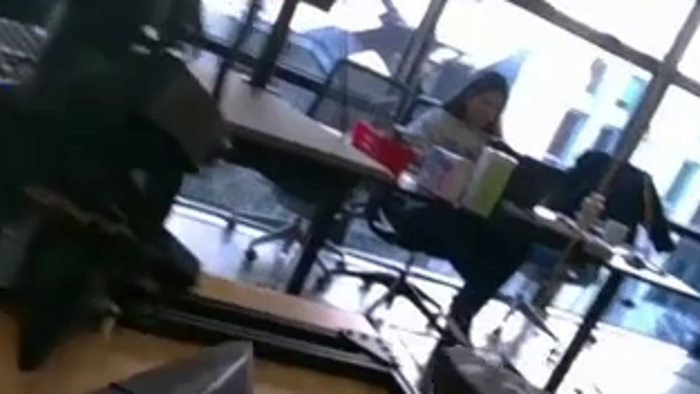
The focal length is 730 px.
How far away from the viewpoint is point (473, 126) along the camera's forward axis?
10.180ft

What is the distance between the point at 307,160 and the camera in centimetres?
115.9

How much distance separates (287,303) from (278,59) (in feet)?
2.667

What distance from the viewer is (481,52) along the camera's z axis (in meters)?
3.849

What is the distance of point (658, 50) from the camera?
161.72 inches

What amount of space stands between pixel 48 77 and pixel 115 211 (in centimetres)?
6.9

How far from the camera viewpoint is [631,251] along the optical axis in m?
3.220

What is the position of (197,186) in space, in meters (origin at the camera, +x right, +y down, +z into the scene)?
(-0.745, -0.048, 3.502)

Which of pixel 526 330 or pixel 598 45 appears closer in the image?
pixel 526 330

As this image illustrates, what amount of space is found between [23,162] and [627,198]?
331.7cm

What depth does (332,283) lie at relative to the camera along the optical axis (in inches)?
138.73

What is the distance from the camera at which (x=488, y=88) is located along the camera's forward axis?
10.482 feet

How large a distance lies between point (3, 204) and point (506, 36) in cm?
379.0

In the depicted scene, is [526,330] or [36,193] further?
[526,330]

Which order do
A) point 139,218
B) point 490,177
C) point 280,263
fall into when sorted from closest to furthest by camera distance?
point 139,218, point 490,177, point 280,263

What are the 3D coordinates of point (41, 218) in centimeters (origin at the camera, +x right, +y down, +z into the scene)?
(-14.5, 1.0, 32.9)

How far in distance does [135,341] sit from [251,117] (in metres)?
0.634

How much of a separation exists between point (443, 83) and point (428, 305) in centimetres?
116.7

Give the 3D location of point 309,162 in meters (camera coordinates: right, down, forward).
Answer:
(-0.066, -0.054, 1.162)

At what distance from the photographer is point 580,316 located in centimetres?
356.7

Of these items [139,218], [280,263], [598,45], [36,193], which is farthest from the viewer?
[598,45]

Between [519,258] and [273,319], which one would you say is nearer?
[273,319]

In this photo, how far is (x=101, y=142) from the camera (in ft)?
1.079
